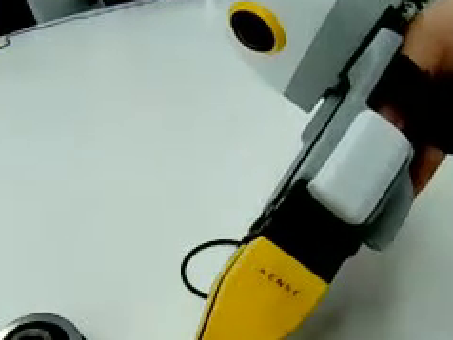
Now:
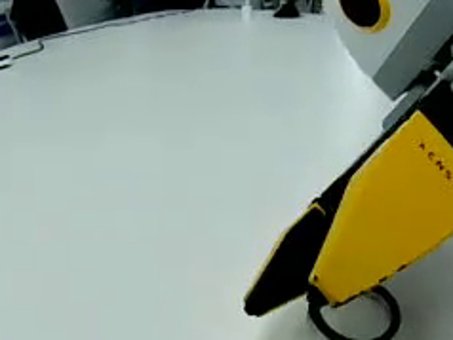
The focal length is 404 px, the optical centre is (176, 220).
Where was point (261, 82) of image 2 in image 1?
[202, 69]
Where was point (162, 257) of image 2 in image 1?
[69, 229]
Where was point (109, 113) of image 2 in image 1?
[54, 105]
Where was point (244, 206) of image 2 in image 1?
[150, 183]
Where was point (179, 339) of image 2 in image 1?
[69, 295]
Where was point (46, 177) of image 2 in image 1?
out of view
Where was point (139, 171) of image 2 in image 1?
[67, 158]
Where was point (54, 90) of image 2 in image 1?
[11, 86]
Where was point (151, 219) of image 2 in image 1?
[67, 198]
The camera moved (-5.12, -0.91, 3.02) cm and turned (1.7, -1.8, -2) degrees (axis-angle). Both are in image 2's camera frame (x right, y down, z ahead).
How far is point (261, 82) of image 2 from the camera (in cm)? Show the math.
In image 1: (202, 69)
Lens distortion: too large to triangulate
Estimated depth ~ 49.3 cm
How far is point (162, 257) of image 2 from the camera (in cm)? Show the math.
In image 1: (69, 229)
Lens distortion: small
Without the rotation = (69, 229) rotated by (-1.7, 1.8, 2) degrees = (82, 237)
Shift in x = 82 - 162 = -80 px
Pixels from centre = 82 - 176 = -94 px
Depth = (focal length * move right - pixels from centre * move ahead) / shift = (404 * (-5.12) - (-94) * 3.02) / (-80) = (-2068.48 - (-283.88)) / (-80) = -1784.6 / (-80) = 22.3 cm
